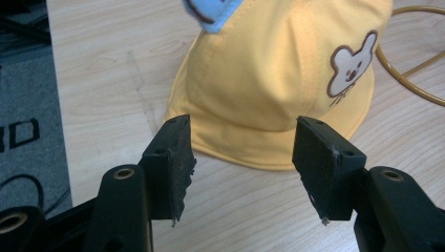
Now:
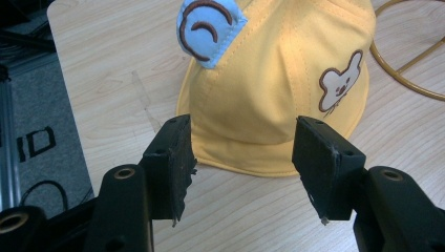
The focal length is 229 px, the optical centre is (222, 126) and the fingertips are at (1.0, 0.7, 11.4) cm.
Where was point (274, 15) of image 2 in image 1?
out of view
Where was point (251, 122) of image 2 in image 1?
[253, 99]
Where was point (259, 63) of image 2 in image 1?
[268, 31]
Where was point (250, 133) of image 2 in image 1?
[250, 114]
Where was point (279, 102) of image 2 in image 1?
[286, 77]
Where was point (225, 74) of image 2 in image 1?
[229, 39]
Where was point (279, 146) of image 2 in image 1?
[280, 134]
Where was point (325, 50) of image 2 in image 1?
[339, 27]
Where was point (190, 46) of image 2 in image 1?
[194, 4]
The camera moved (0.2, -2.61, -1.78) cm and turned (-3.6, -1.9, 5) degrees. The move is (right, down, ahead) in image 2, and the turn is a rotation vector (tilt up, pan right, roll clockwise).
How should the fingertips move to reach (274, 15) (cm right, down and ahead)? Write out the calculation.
In image 1: out of view, so can't triangulate
Estimated depth ≈ 14.3 cm
Right of the camera = (x - centre x) * depth / focal length = (274 - 222) * 14.3 / 229 = 3.2 cm
Down from the camera = (y - centre y) * depth / focal length = (15 - 126) * 14.3 / 229 = -6.9 cm
Offset = (right, down, depth) - fingertips = (3.2, -6.9, 14.3) - (1.0, 0.7, 11.4) = (2.2, -7.6, 2.9) cm
Between the fingers? no
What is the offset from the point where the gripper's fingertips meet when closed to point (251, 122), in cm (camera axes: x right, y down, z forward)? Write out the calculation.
In image 1: (253, 99)
Lens distortion: small
Corrected for the turn = (253, 99) rotated by (3.6, 1.9, -5) degrees = (258, 81)
Disparity in y = 81 - 122 = -41 px
Pixels from centre = 81 - 126 = -45 px
Depth = (focal length * move down - pixels from centre * move ahead) / disparity = (229 * (-2.61) - (-45) * (-1.78)) / (-41) = (-597.69 - 80.1) / (-41) = -677.79 / (-41) = 16.5 cm
Right of the camera = (x - centre x) * depth / focal length = (251 - 222) * 16.5 / 229 = 2.1 cm
Down from the camera = (y - centre y) * depth / focal length = (122 - 126) * 16.5 / 229 = -0.3 cm
Offset = (right, down, depth) - fingertips = (2.1, -0.3, 16.5) - (1.0, 0.7, 11.4) = (1.1, -1.0, 5.1) cm
Between the fingers? no
